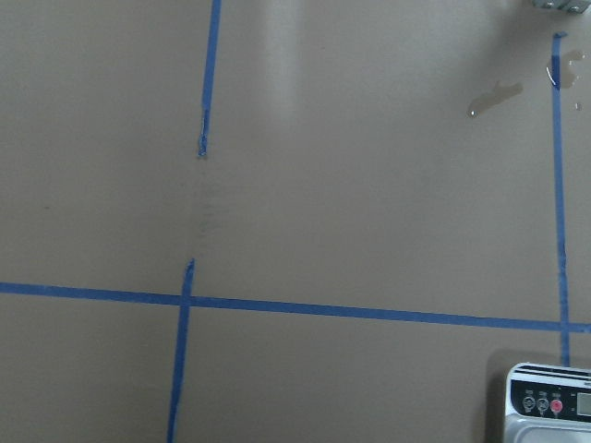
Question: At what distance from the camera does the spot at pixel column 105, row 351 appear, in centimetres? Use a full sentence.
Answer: The camera sees the spot at pixel column 105, row 351 at a depth of 41.0 cm.

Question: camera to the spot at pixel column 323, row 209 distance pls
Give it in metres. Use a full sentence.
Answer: Seen from the camera, the spot at pixel column 323, row 209 lies at a depth of 0.447 m.

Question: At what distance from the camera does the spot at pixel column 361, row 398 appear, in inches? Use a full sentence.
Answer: The estimated depth of the spot at pixel column 361, row 398 from the camera is 16.7 in.

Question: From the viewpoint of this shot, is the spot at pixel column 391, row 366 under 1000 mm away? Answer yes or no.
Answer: Yes

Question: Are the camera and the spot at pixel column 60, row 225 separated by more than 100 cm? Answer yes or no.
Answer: No

